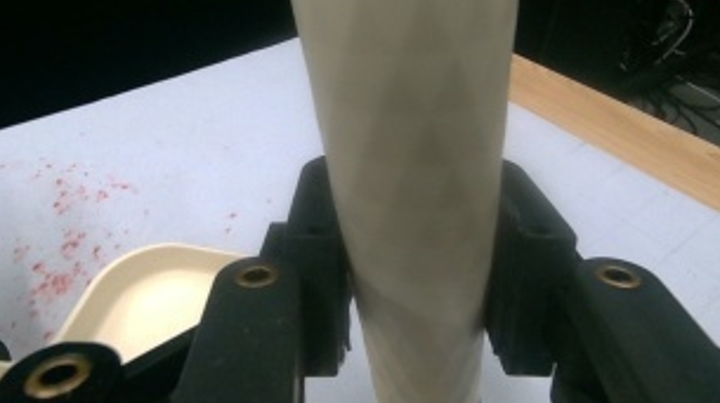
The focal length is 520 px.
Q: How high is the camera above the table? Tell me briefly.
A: It's 21.2 centimetres up.
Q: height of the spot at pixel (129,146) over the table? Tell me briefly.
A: Its height is 0.0 centimetres.
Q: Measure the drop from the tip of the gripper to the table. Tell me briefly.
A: The tips are 13.5 centimetres up.
